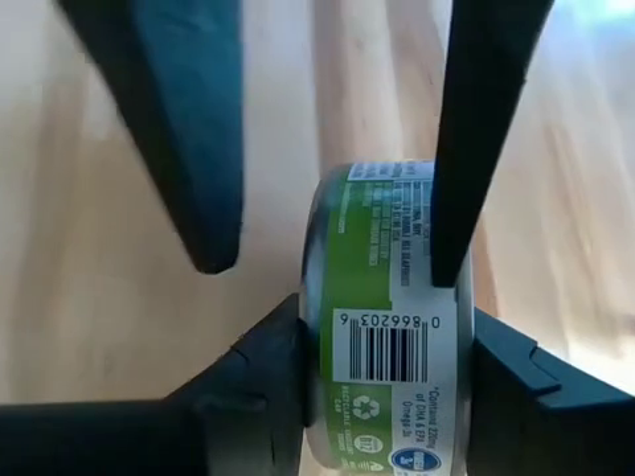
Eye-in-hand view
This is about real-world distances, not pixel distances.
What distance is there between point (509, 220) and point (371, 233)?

16.2 cm

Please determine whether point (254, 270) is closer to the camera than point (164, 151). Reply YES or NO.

NO

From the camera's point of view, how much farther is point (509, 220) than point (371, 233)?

13.5 cm

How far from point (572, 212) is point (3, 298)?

26.8 cm

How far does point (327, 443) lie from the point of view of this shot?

8.8 cm

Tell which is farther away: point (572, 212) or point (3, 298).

point (572, 212)

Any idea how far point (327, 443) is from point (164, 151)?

6.7 cm

